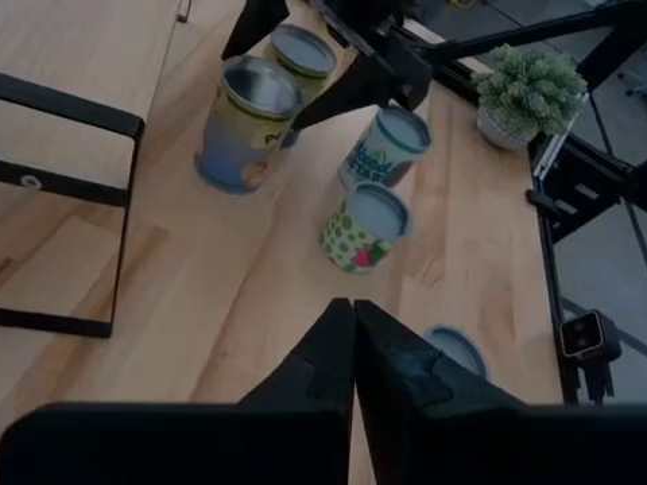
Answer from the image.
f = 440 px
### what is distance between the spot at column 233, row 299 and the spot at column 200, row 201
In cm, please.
~9.6 centimeters.

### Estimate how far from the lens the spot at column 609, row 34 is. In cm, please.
~70.2 centimeters.

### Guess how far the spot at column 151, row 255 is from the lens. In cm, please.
~33.0 centimeters.

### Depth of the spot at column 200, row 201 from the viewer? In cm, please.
~37.8 centimeters.

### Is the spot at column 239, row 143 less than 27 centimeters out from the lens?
No.

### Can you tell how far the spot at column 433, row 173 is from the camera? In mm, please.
~569 millimeters.

